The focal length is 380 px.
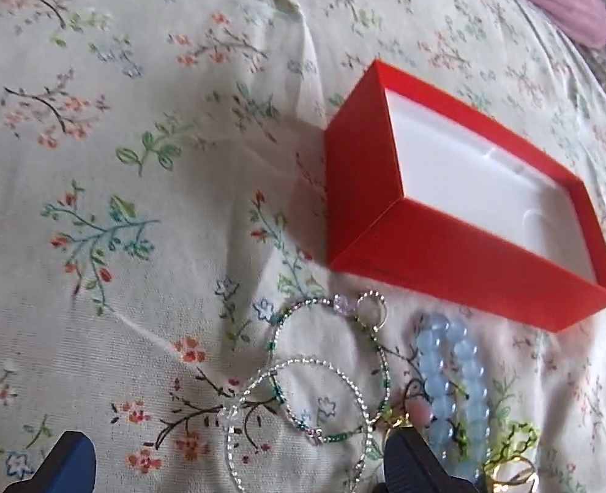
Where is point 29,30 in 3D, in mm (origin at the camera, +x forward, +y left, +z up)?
(196, 146, 128)

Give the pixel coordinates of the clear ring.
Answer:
[297,438]

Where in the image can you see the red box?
(371, 202)

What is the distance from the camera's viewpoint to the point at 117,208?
0.17 metres

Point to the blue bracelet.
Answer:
(454, 386)

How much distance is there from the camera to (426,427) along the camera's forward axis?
0.630 feet

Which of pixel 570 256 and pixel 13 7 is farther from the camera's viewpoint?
pixel 570 256

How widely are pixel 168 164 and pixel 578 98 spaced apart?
19.12 inches

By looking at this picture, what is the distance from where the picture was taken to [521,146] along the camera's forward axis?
25.5 cm

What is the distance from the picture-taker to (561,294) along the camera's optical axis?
0.22 metres

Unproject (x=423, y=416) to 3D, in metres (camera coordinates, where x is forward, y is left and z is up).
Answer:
(0.194, -0.058, -0.077)

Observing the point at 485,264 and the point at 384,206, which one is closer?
the point at 384,206

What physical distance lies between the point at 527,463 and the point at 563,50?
0.52 m

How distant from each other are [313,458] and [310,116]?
181 millimetres

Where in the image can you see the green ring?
(328, 368)

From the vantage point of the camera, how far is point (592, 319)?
11.28 inches

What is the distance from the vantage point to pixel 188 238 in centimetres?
17.8

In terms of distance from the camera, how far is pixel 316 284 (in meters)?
0.20

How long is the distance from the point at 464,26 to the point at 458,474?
38.8 cm

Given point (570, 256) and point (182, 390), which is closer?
point (182, 390)

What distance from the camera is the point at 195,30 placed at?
0.788ft
